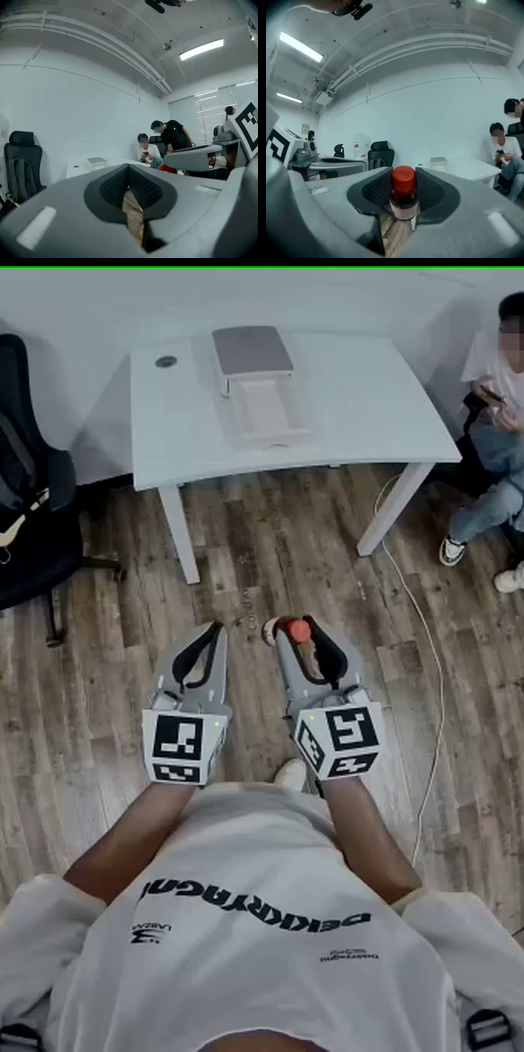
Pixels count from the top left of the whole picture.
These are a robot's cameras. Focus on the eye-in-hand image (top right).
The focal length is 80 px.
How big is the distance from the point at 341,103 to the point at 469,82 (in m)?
3.643

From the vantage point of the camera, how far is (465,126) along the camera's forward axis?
0.882 meters

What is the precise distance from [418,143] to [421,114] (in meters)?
0.492

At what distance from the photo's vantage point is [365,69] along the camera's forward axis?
4.994 feet

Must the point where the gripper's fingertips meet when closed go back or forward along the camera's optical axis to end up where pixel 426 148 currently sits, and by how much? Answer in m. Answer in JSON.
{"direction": "forward", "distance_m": 0.991}

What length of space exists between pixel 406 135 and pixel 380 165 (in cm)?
63.4

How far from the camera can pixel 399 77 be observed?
153.3 cm

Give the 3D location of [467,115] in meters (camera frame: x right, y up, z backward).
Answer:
(1.136, 0.215, -0.884)

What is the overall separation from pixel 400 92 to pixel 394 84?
0.302 m

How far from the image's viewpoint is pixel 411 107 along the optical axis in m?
1.301

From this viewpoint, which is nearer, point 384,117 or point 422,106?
point 422,106

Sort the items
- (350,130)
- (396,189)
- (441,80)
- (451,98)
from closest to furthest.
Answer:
(396,189), (451,98), (441,80), (350,130)

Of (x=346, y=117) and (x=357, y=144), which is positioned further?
(x=346, y=117)

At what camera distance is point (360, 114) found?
1.837m

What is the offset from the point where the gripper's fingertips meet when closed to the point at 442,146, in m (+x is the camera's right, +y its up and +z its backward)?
(0.696, -0.223, -0.892)

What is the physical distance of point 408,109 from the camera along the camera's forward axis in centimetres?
131.9

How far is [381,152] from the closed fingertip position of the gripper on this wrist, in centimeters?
127.7

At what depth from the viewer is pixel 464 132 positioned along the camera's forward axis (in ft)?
2.875

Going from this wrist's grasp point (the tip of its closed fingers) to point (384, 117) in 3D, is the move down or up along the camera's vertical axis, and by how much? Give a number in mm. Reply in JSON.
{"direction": "up", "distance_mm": 277}

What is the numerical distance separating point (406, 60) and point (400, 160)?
2.345m

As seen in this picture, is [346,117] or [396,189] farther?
[346,117]

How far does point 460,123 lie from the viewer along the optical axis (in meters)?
0.925

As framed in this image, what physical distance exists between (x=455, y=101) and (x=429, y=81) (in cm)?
63.5

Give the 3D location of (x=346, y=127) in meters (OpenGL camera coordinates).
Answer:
(-1.356, 0.033, -2.002)

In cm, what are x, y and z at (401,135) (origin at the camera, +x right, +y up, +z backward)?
(11.5, -10.9, -129.9)

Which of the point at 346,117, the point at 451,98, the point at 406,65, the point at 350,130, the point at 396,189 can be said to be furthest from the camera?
the point at 346,117

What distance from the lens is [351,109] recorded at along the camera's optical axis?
6.708 ft
